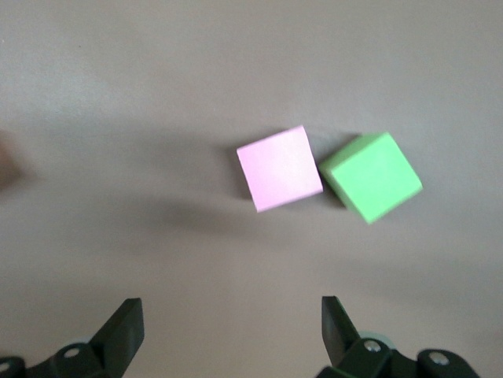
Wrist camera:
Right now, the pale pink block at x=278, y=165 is fourteen centimetres from the gripper tips.
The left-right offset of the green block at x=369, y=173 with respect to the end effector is eleven centimetres right.
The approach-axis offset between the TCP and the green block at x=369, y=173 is eleven centimetres.
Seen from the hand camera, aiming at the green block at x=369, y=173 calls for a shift up.
